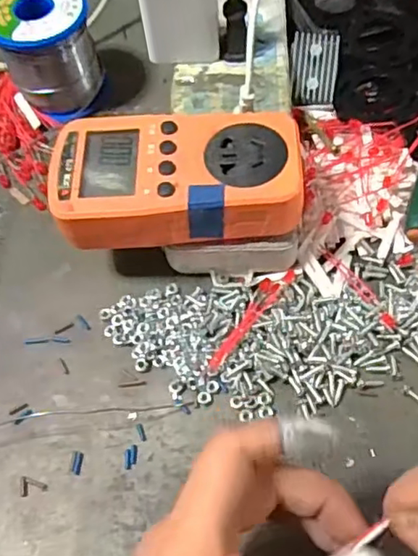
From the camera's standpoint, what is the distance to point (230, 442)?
183 millimetres

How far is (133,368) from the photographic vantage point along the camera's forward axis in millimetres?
308

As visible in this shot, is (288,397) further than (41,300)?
No

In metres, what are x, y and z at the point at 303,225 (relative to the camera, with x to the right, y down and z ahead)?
(0.056, -0.031, 0.337)

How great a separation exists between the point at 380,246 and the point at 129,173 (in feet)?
0.49

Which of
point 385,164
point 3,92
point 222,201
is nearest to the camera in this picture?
point 222,201

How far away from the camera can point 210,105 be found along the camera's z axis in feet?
1.20

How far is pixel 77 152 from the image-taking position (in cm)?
30.6

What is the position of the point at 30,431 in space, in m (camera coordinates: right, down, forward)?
(-0.093, 0.080, 0.296)

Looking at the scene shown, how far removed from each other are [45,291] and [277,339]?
140 mm

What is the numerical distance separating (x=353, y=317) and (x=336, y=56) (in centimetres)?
19.2

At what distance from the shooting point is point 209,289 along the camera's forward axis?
1.073 ft

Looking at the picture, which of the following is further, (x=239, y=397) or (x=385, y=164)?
(x=385, y=164)

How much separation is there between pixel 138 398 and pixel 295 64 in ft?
0.81

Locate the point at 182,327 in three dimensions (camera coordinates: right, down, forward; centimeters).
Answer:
(-1.5, 2.8, 31.5)

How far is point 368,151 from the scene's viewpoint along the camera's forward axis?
1.151ft

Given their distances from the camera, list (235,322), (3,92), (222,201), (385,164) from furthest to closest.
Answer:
1. (3,92)
2. (385,164)
3. (235,322)
4. (222,201)

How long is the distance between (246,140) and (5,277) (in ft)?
0.54

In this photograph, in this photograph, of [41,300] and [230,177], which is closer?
[230,177]

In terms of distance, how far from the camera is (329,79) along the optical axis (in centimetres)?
39.3

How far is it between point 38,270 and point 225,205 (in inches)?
5.18

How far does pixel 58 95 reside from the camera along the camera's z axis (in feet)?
1.32

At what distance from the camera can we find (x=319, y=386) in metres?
0.29
